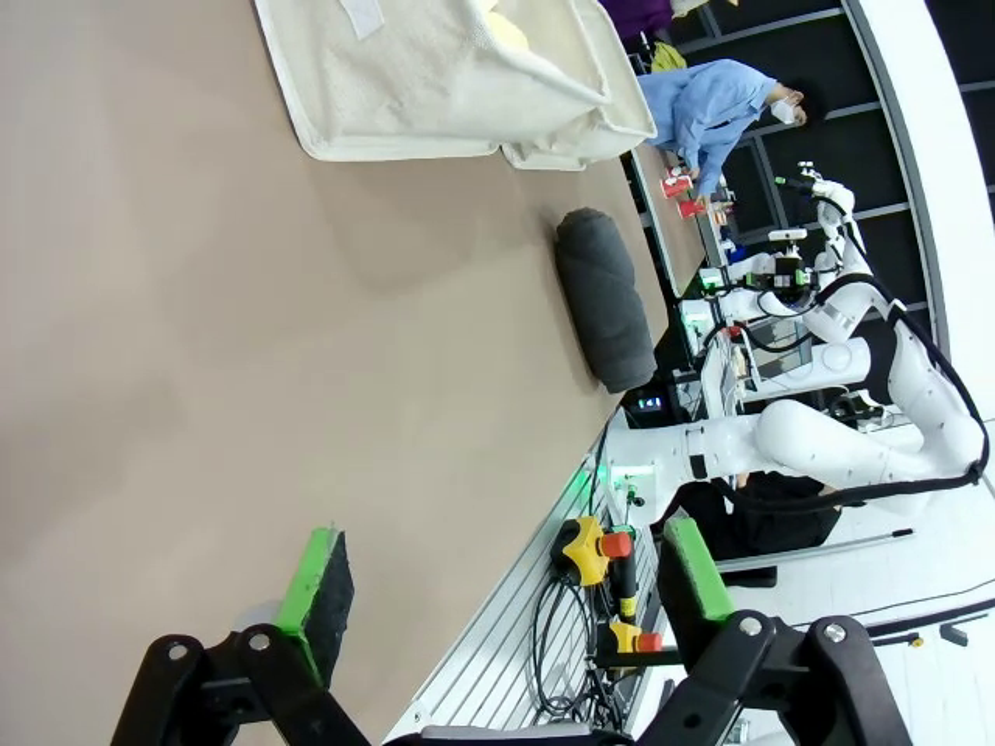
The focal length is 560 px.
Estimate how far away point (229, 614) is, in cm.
21.6
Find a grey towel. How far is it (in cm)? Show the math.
Location: (607, 294)
Edges: (575, 210), (632, 389)
Size in the image = √((632 − 575)² + (389 − 210)²) = 188 px
Actual size ≈ 21.5 cm
Distance from the camera = focal length × actual size ÷ size in the image = 560 × 21.5 ÷ 188 = 64.0 cm
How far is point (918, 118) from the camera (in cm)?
296.5
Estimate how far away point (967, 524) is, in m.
2.61
